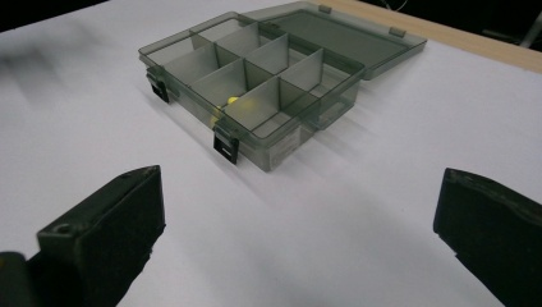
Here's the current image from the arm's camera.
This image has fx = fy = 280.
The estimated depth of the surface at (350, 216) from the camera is 199 mm.
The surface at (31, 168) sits 250 mm from the camera.
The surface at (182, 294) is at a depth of 172 mm.
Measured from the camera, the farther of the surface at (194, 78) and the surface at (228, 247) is the surface at (194, 78).
